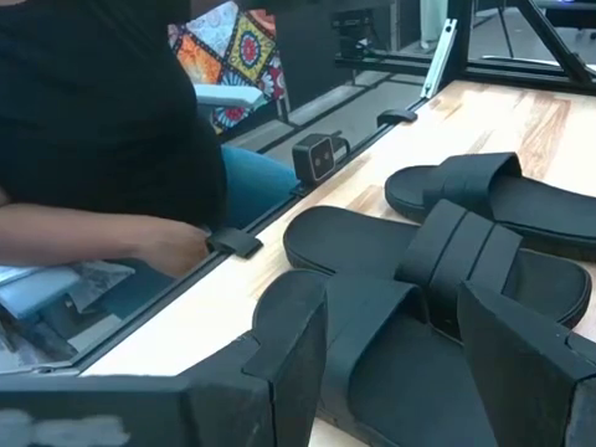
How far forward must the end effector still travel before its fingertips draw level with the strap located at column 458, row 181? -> The gripper's remaining advance to be level with the strap located at column 458, row 181 is 274 mm.
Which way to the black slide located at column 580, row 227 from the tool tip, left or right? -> For alignment with the black slide located at column 580, row 227, the direction of travel is right.
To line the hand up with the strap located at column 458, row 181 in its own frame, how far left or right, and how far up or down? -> To center the strap located at column 458, row 181 on the tool axis, the gripper moves 84 mm to the right and 39 mm down.
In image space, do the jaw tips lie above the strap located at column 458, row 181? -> No.
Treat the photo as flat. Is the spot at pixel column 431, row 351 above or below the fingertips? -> In the photo, the spot at pixel column 431, row 351 is below the fingertips.
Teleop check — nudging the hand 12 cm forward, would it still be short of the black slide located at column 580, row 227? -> Yes.
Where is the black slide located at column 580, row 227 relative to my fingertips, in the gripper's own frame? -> In the gripper frame, the offset from the fingertips to the black slide located at column 580, row 227 is 185 mm to the right, 70 mm down and 236 mm forward.
